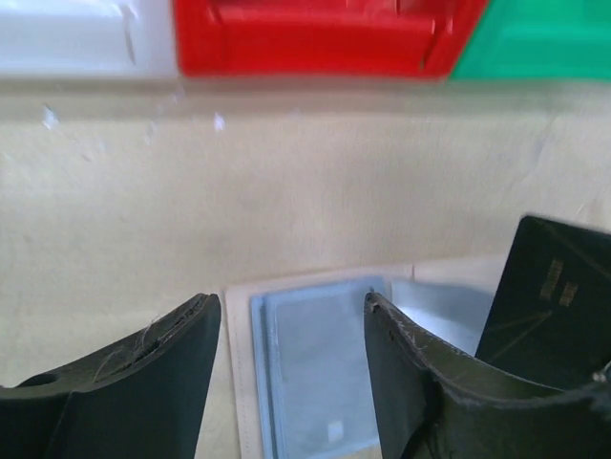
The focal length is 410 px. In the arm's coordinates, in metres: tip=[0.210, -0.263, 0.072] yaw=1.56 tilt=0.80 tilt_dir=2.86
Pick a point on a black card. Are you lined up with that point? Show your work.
Black card: pixel (601, 296)
Going straight down, the gripper lands at: (262, 275)
Offset right in the image ≈ 0.096 m
Offset up in the image ≈ 0.006 m (as if seen from straight overhead; perspective puts the point's pixel below the landing spot)
Image right, in the arm's axes = (cos(yaw), sin(yaw)) = (cos(1.56), sin(1.56)) = (0.011, 1.000)
Image up, in the arm's axes = (-sin(yaw), cos(yaw)) = (-1.000, 0.011)
Move = offset right × image right + offset up × image up = 0.096 × (0.011, 1.000) + 0.006 × (-1.000, 0.011) = (-0.005, 0.096) m
New position = tip + move = (0.210, -0.263) + (-0.005, 0.096) = (0.205, -0.167) m
Distance to move = √((-0.005)² + 0.096²) = 0.096 m
Lined up (within 0.02 m)? 0.096 ≥ 0.02, so no
